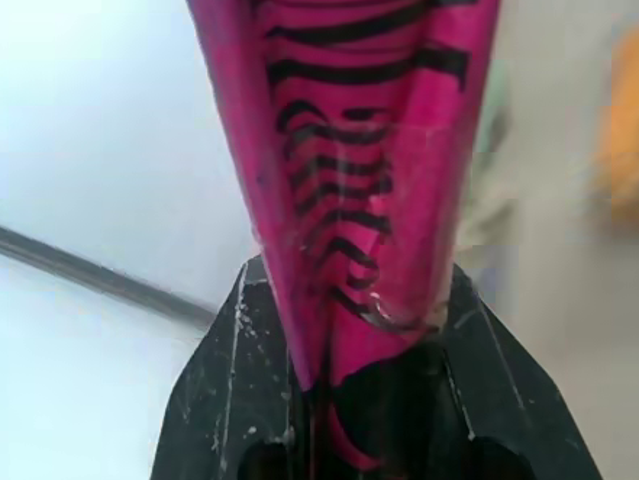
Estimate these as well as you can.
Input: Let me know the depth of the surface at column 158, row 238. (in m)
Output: About 0.764 meters.
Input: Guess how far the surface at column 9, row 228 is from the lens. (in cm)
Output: About 71.2 centimeters.
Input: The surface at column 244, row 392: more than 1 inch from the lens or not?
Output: Yes.
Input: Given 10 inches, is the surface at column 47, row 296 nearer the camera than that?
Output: No.
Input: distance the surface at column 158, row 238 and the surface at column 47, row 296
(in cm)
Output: About 16.0 centimeters.
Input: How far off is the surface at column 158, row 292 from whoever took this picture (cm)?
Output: About 76.5 centimeters.
